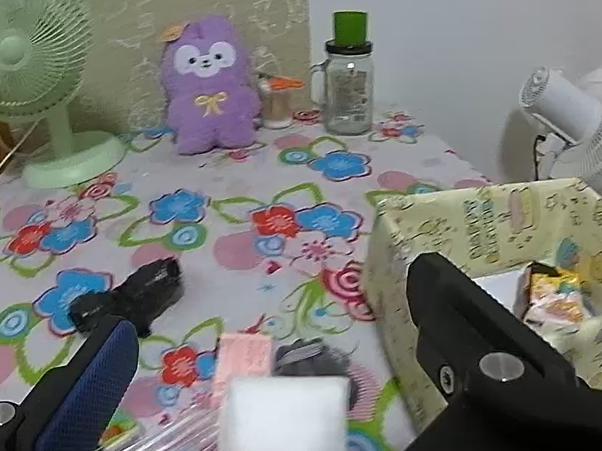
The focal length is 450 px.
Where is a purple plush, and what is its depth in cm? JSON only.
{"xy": [212, 109], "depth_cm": 62.1}
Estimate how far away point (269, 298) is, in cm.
37.4
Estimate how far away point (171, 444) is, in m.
0.241
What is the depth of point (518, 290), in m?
0.350
